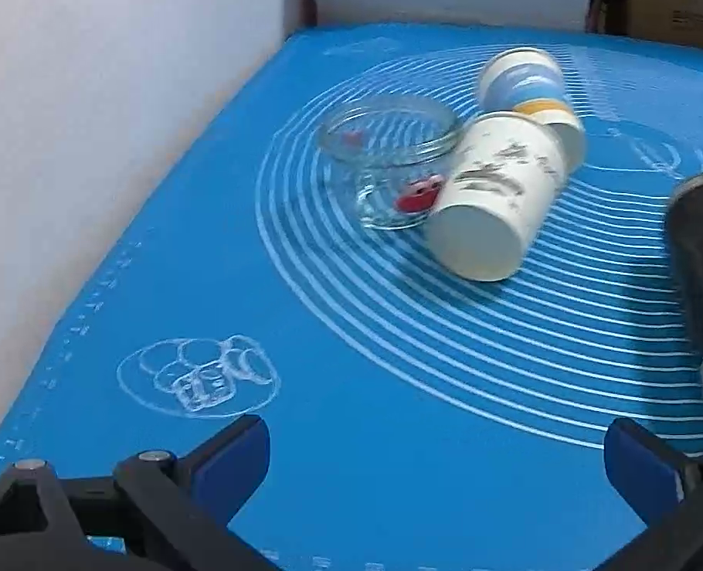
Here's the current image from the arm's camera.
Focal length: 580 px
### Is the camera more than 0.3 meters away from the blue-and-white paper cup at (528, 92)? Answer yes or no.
Yes

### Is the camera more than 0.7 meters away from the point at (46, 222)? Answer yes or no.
No

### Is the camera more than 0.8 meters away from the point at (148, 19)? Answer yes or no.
No

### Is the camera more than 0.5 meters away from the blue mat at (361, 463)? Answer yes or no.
No

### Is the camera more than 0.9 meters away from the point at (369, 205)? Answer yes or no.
No

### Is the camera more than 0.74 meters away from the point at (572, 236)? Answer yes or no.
No

